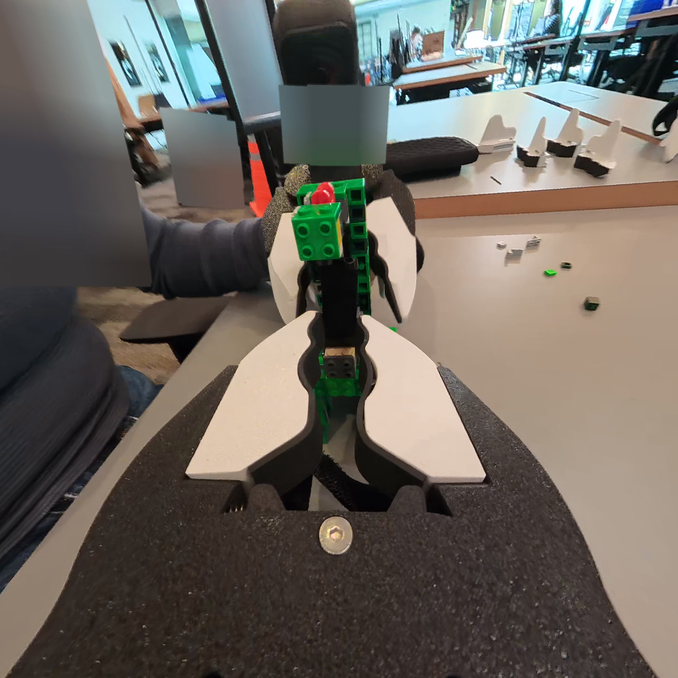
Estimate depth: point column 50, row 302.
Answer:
22.7 cm.
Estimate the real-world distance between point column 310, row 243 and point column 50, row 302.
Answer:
25.0 cm.
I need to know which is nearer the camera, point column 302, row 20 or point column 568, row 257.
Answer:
Point column 302, row 20.
